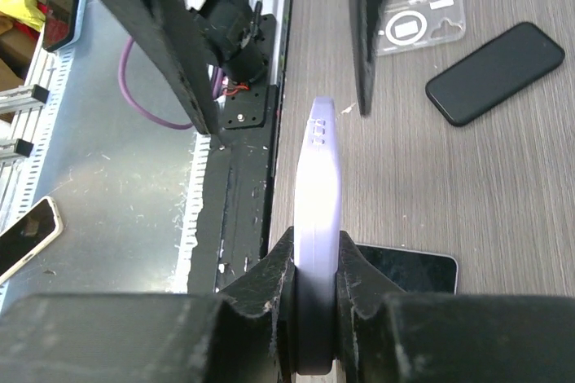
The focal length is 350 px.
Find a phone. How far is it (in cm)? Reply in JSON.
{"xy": [522, 55], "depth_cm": 41.9}
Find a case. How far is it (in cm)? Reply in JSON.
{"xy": [424, 24], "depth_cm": 48.3}
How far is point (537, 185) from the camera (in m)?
0.383
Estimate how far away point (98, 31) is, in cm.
70.7
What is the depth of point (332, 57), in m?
0.515
